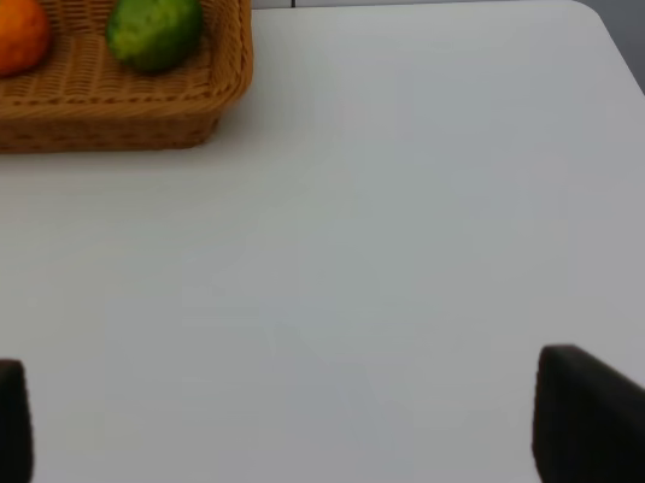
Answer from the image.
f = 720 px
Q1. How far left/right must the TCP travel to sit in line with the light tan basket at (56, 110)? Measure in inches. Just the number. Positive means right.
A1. -5.3

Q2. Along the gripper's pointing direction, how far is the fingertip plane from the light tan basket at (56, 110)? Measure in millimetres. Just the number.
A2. 370

